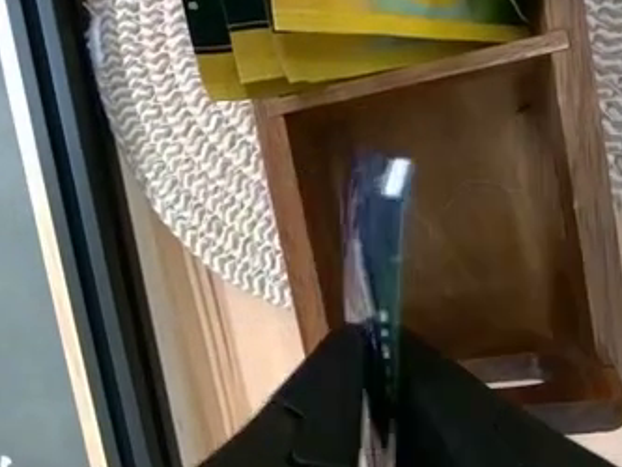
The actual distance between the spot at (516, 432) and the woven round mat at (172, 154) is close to seventeen centimetres.
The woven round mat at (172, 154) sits twenty-two centimetres from the camera.
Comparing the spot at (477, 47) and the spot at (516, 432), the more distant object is the spot at (477, 47).
